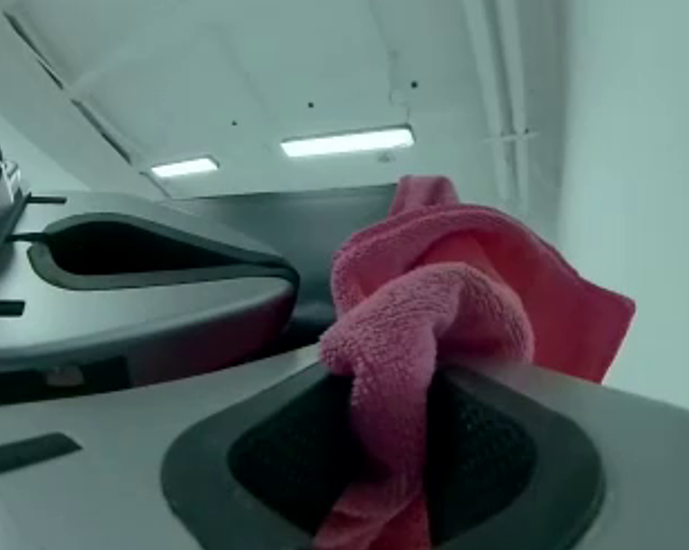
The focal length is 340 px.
> What's the distance to the point at (542,36) from the camera position?
1.49 m or so.
> If I'm looking through this camera, how far away is the point at (446,128)?
That's 2.64 m.
> How far would I have to move to get from the point at (139,112) to the point at (446,128) in a straight line?
Straight line: 3.58 m.
> Not the pixel distance, the real one: how far is the point at (616,255) from the point at (542,23)?
1.46 m or so.
> is the camera less than 9.6 m away from the point at (278,182)
yes
> Roughly how far is the point at (634,135) from the point at (278,182) in the actual scene?
It comes to 3.84 m.
> Quick one: depth of the point at (542,23)?
Maybe 1.42 m.
> From the camera's point of view, is the point at (139,112) more than 2 m away?
yes
